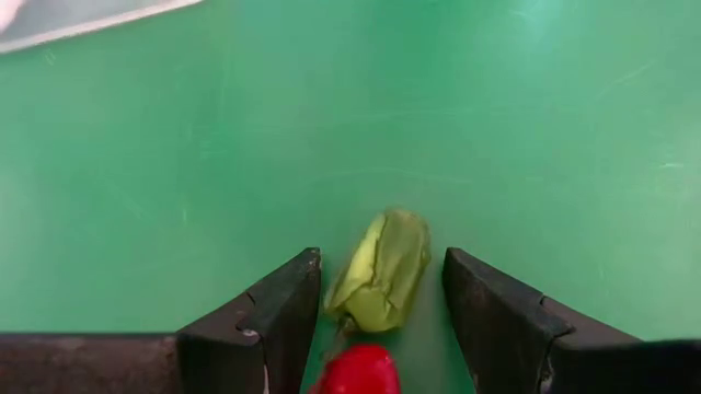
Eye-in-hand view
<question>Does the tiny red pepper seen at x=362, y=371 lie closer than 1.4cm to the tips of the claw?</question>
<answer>No</answer>
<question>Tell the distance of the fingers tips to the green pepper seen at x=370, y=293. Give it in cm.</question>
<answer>~1.4cm</answer>
